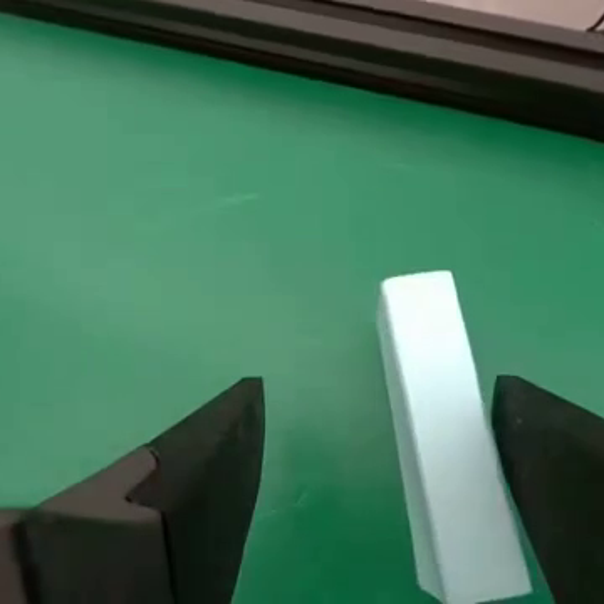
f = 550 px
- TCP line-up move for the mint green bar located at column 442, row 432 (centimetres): right by 1.3 and down by 0.5
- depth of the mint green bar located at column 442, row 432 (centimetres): 10.7
